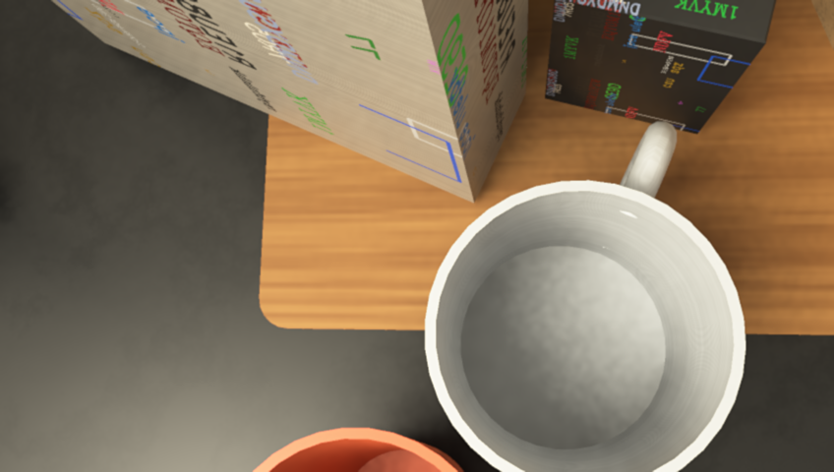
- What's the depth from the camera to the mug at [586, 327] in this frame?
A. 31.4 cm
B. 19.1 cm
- A. 31.4 cm
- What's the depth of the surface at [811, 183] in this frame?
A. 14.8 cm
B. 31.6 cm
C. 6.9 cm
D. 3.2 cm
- B. 31.6 cm
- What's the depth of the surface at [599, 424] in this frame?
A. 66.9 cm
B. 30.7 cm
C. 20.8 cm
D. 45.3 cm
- B. 30.7 cm
